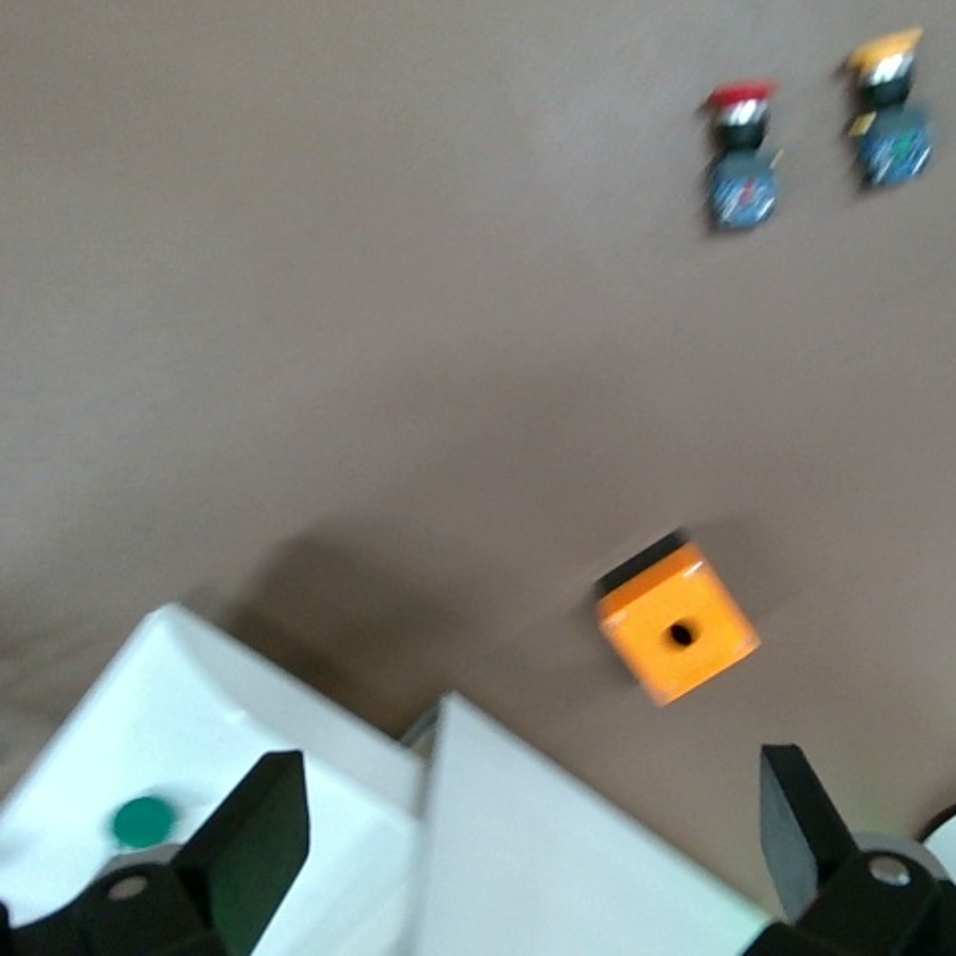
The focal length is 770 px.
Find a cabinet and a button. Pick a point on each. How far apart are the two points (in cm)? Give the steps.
Cabinet: at (540, 837), depth ≈ 49.3 cm
Button: at (142, 819), depth ≈ 47.3 cm
Offset across the image ≈ 24.7 cm
Depth offset = 49.3 − 47.3 = 2.0 cm
Straight-line distance = √(offset across the image² + depth offset²) = √(24.7² + 2.0²) = 24.8 cm
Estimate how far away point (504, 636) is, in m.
0.558
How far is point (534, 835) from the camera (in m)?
0.489
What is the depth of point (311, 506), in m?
0.522
